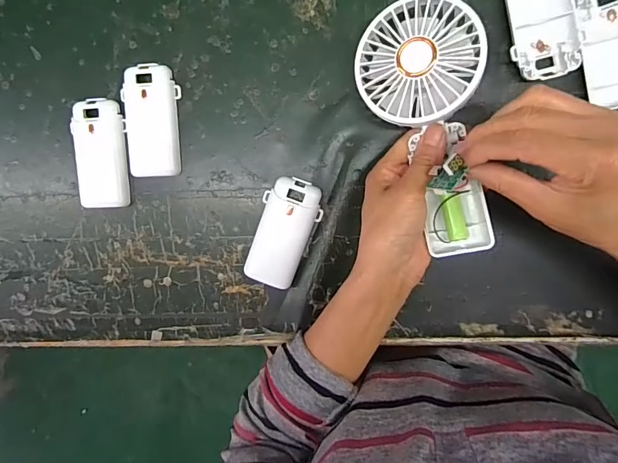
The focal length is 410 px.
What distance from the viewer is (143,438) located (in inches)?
49.13

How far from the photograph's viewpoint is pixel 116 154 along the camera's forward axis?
0.350 metres

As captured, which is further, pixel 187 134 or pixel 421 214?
pixel 187 134

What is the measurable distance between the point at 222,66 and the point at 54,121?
0.531 ft

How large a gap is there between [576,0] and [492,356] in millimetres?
307

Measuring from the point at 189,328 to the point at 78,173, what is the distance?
0.562ft

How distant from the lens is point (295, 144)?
35.2 cm

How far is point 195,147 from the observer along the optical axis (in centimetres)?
35.5

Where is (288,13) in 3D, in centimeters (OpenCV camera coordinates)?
(-1.8, -18.1, 34.0)

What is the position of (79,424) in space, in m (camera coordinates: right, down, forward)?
(-0.735, 0.617, 1.272)

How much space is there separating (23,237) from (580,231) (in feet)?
1.485

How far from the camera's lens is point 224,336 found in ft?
1.237

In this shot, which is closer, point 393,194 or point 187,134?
point 393,194

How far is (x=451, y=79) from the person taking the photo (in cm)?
28.8

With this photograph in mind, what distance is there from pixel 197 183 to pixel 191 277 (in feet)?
0.281

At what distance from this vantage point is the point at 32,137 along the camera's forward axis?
1.187ft

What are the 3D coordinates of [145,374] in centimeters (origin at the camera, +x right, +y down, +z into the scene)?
(-49.6, 43.5, 122.0)

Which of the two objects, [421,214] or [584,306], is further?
[584,306]

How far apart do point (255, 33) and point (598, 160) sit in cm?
26.2

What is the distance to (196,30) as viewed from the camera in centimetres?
34.5

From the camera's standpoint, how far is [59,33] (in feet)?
1.147
